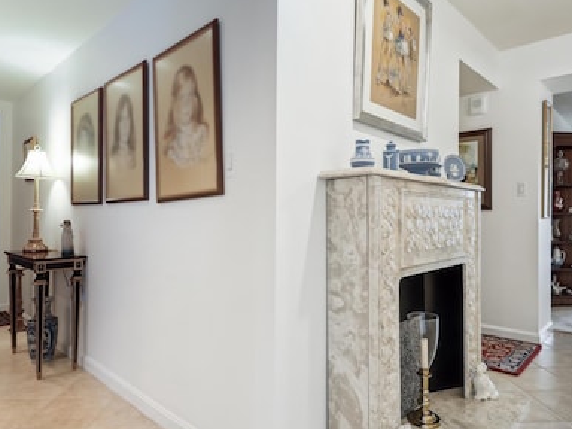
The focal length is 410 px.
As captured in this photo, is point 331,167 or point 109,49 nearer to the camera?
point 331,167

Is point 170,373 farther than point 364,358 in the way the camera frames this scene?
Yes

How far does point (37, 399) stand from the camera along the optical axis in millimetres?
2431

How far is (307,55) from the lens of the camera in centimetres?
171

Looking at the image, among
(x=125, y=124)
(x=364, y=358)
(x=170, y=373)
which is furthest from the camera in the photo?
(x=125, y=124)

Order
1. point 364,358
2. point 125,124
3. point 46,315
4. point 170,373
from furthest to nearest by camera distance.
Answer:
point 46,315 → point 125,124 → point 170,373 → point 364,358

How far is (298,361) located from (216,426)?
527mm

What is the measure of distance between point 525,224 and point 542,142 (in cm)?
72

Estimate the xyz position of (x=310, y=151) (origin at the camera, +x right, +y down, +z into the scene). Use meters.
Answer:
(0.11, -0.27, 1.72)

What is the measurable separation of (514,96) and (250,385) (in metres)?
3.32

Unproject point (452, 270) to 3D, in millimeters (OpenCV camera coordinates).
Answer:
(991, 332, 2405)

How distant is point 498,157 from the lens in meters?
3.61

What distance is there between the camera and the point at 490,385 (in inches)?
90.7

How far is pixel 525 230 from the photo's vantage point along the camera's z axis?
3440mm

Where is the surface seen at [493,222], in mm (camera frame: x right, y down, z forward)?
(1869, 73, 3617)

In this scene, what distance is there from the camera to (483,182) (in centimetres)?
369

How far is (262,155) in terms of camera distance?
1628 mm

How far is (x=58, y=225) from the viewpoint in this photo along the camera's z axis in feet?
11.2

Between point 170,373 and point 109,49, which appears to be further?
point 109,49

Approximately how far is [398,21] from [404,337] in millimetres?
1694

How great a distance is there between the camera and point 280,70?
1.59 m

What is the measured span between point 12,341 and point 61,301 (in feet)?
1.57

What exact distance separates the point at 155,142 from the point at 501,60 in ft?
10.1
